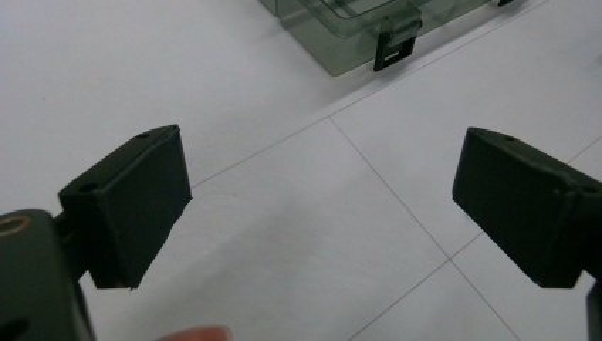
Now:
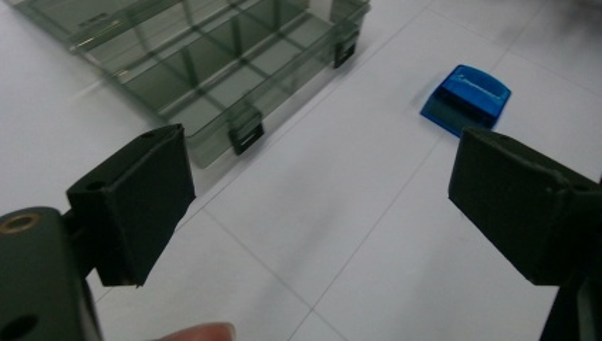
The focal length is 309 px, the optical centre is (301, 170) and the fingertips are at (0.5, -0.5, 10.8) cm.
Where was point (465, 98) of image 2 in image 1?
out of view
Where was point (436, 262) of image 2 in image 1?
out of view
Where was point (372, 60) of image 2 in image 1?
[546, 6]
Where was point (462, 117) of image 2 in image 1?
out of view
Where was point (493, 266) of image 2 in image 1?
out of view
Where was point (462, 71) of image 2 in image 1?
out of view
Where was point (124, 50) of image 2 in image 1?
out of view
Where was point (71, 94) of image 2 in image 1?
out of view
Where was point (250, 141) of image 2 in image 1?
[393, 59]
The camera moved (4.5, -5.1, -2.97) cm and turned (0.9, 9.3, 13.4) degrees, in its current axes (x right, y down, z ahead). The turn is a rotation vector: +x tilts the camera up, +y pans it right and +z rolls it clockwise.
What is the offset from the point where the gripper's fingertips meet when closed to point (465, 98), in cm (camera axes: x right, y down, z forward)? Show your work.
In image 1: out of view, so can't triangulate
Estimated depth ≈ 23.6 cm
Right of the camera ≈ 12.7 cm
Down from the camera ≈ -5.6 cm
From the fingertips = (right, down, depth) − fingertips = (12.7, -5.6, 23.6) − (0.5, -0.5, 10.8) = (12.2, -5.1, 12.8) cm
Between the fingers? no
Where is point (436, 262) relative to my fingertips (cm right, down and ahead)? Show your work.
In image 1: out of view, so can't triangulate
Estimated depth ≈ 19.3 cm
Right of the camera = (x − centre x) × depth ÷ focal length = (436 − 301) × 19.3 ÷ 309 = 8.4 cm
Down from the camera = (y − centre y) × depth ÷ focal length = (262 − 170) × 19.3 ÷ 309 = 5.7 cm
From the fingertips = (right, down, depth) − fingertips = (8.4, 5.7, 19.3) − (0.5, -0.5, 10.8) = (7.9, 6.2, 8.5) cm
Between the fingers? no
